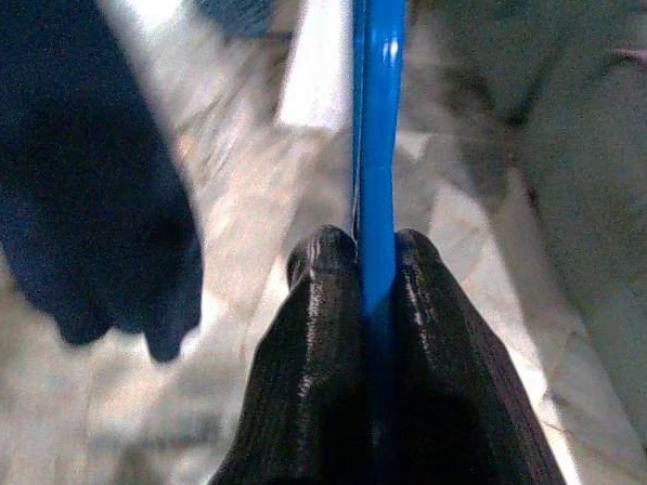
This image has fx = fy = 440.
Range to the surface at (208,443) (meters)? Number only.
0.711
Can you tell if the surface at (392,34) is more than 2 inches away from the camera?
yes
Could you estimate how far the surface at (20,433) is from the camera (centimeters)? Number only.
71.4
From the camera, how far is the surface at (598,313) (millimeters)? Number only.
750
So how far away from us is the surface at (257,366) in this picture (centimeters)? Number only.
6.1
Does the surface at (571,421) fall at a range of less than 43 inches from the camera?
yes
